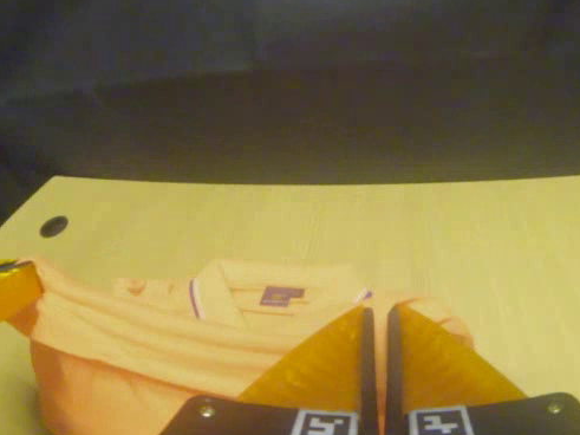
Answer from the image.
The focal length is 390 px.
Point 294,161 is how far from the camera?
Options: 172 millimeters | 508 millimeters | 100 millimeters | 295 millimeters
508 millimeters
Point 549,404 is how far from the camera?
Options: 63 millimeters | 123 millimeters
63 millimeters
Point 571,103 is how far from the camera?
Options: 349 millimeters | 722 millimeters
349 millimeters
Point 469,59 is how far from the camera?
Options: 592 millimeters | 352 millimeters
352 millimeters
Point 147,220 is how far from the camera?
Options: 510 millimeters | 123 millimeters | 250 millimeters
510 millimeters
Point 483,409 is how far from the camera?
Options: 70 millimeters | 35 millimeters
70 millimeters
